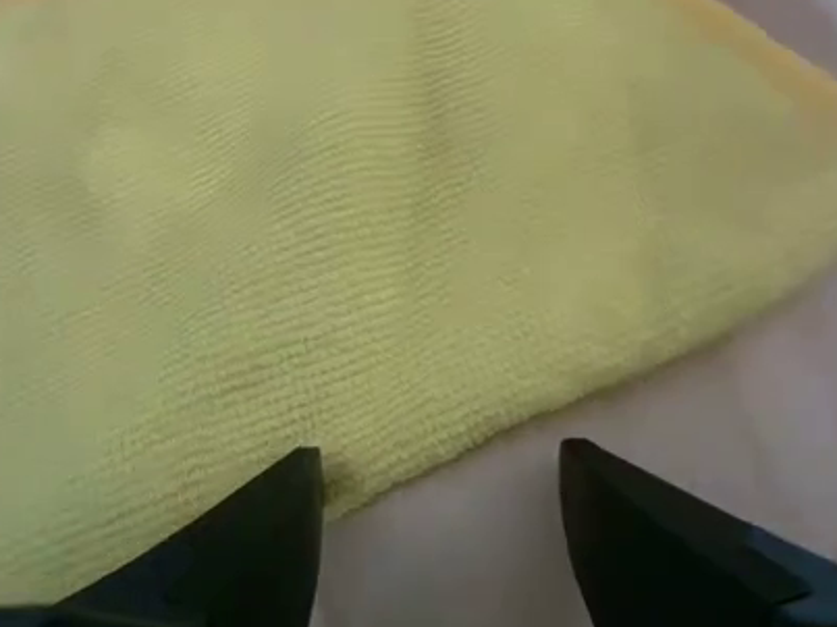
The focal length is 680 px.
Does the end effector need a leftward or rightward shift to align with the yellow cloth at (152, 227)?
Left.

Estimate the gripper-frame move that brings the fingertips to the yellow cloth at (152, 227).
Left 5.2 cm, then up 3.5 cm, then forward 3.1 cm.

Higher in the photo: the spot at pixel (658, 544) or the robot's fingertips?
The robot's fingertips.

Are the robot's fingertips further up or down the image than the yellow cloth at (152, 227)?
Down.

